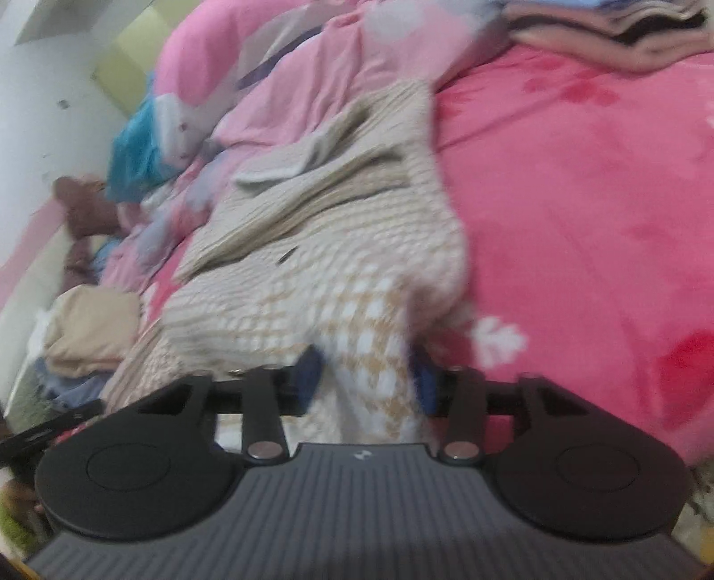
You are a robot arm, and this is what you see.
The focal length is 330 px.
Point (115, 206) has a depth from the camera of 107 cm.
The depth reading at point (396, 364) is 11 cm.
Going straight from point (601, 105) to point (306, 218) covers 35 cm.
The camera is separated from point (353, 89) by 51 cm.
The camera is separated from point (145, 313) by 66 cm.
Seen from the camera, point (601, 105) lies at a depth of 26 cm.
